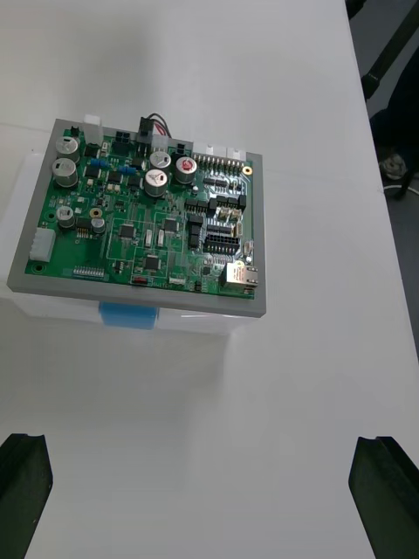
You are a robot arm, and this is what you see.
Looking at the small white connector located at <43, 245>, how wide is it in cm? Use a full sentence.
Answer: The span of the small white connector located at <43, 245> from edge to edge is 1.4 centimetres.
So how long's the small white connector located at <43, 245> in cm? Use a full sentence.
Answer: From one end to the other, the small white connector located at <43, 245> is roughly 2.4 centimetres.
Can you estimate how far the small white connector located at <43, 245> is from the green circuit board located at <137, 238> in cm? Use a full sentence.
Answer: The direct distance between the green circuit board located at <137, 238> and the small white connector located at <43, 245> works out to 6.8 centimetres.
